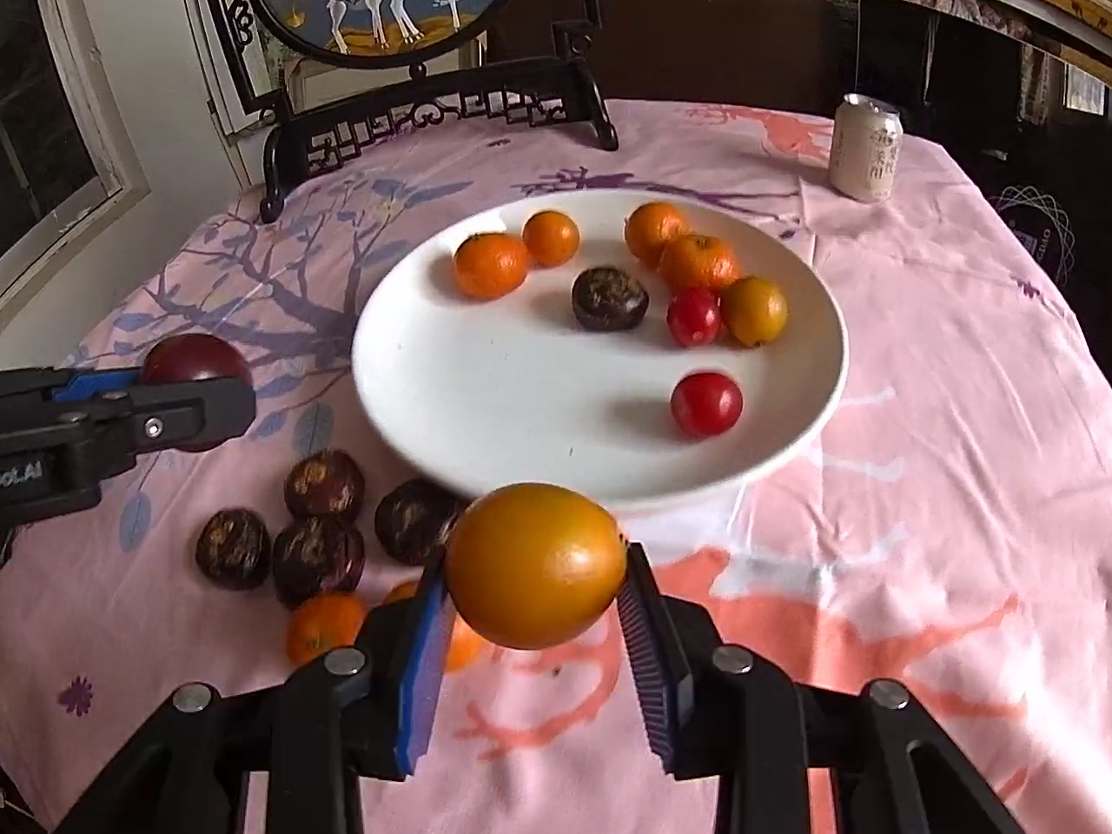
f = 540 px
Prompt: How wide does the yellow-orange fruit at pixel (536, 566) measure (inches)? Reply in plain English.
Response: 1.5 inches wide.

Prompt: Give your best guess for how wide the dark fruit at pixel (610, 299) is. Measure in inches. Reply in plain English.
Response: It measures about 1.7 inches.

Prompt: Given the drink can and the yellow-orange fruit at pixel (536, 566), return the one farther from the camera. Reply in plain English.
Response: the drink can

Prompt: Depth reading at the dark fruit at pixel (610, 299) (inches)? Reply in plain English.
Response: About 10.8 inches.

